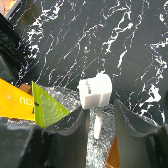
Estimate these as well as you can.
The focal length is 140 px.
The side of the gripper that the orange-yellow toothpaste seen at column 8, row 101 is on is the left.
From the fingertips, the distance to the toothbrush seen at column 95, row 91 comes to 4.3 cm.
